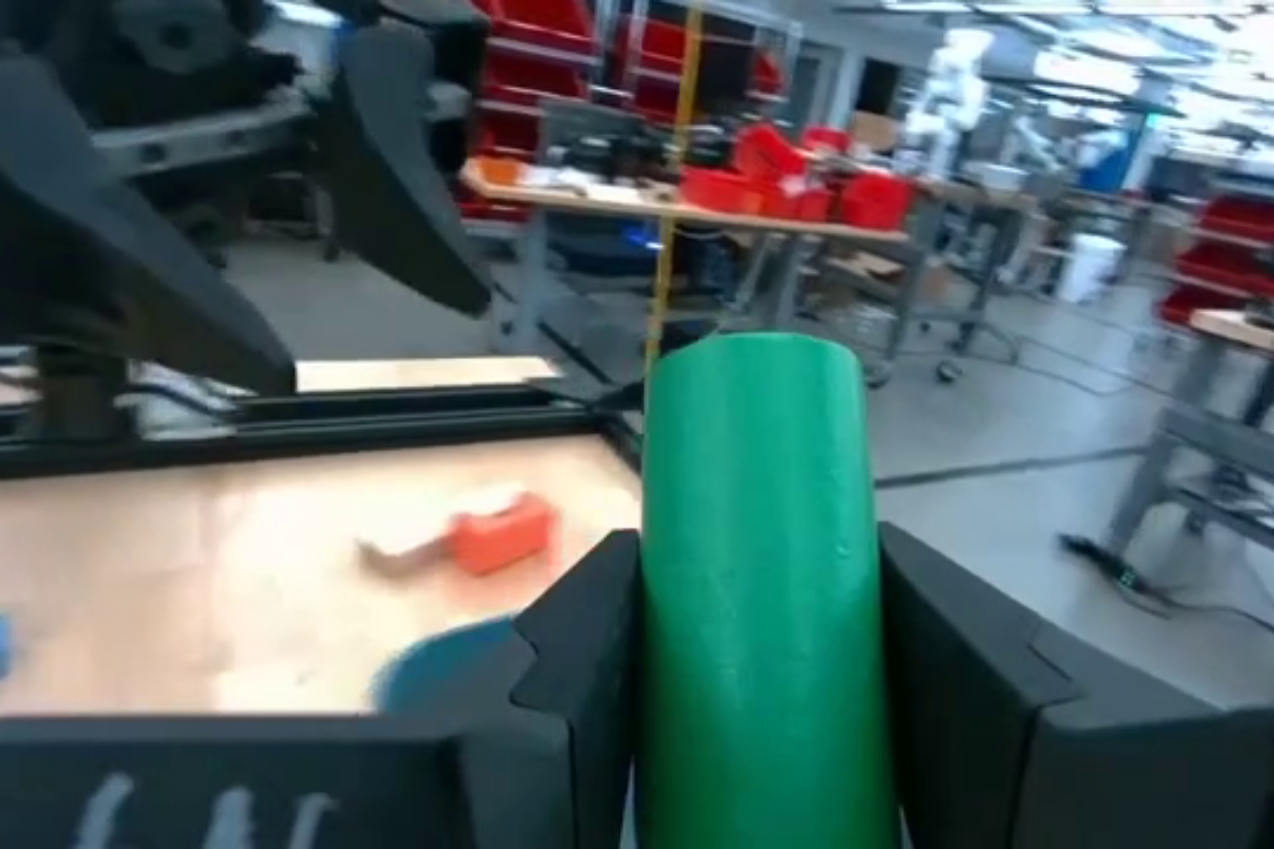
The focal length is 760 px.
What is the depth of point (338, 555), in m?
0.445
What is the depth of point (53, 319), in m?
0.162
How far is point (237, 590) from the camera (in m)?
0.403
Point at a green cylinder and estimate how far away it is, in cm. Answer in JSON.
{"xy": [763, 685], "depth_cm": 7.8}
